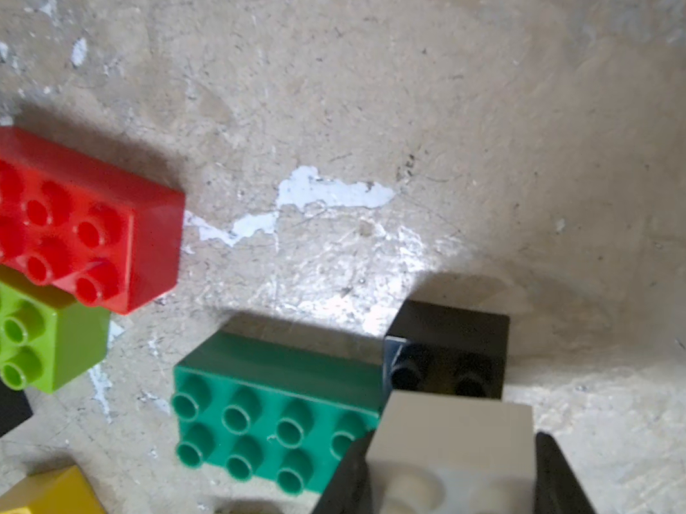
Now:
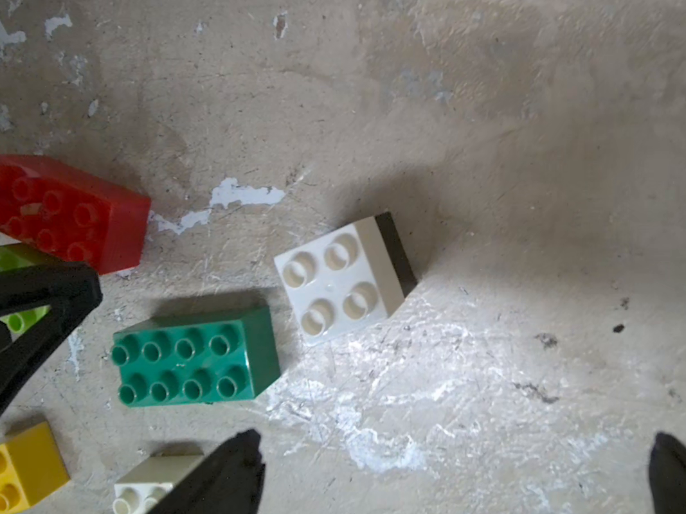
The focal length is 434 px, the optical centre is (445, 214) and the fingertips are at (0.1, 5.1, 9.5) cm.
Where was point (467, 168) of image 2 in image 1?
out of view
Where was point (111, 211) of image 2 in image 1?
[129, 225]
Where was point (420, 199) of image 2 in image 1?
[621, 207]
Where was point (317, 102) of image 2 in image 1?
[453, 46]
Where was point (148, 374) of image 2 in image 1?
[215, 429]
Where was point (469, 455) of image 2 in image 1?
out of view
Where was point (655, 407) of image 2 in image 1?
out of view
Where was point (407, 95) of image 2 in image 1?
[617, 33]
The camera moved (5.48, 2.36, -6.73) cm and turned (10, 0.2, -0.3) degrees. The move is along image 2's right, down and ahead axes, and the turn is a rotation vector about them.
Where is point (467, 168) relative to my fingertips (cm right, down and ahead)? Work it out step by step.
Match in image 1: out of view, so can't triangulate
Depth ~ 17.2 cm
Right of the camera = (x - centre x) * depth / focal length = (467 - 445) * 17.2 / 434 = 0.9 cm
Down from the camera = (y - centre y) * depth / focal length = (168 - 214) * 17.2 / 434 = -1.8 cm
From the fingertips = (right, down, depth) - fingertips = (0.9, -1.8, 17.2) - (0.1, 5.1, 9.5) = (0.8, -6.9, 7.7) cm
Is that point where the fingertips would close? no
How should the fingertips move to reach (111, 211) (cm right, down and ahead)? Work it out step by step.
Match in image 1: (129, 225)
Lens distortion: small
Corrected for the turn = (129, 225) rotated by (-10, -0.2, 0.3) degrees = (120, 300)
Disparity in y = 300 - 211 = 89 px
Pixels from centre = 300 - 214 = 86 px
Depth = (focal length * move down - pixels from centre * move ahead) / disparity = (434 * 2.36 - 86 * (-6.73)) / 89 = (1024.24 - (-578.78)) / 89 = 1603.02 / 89 = 18.0 cm
Right of the camera = (x - centre x) * depth / focal length = (111 - 445) * 18.0 / 434 = -13.9 cm
Down from the camera = (y - centre y) * depth / focal length = (211 - 214) * 18.0 / 434 = -0.1 cm
From the fingertips = (right, down, depth) - fingertips = (-13.9, -0.1, 18.0) - (0.1, 5.1, 9.5) = (-14.0, -5.2, 8.5) cm
Is that point where the fingertips would close? no
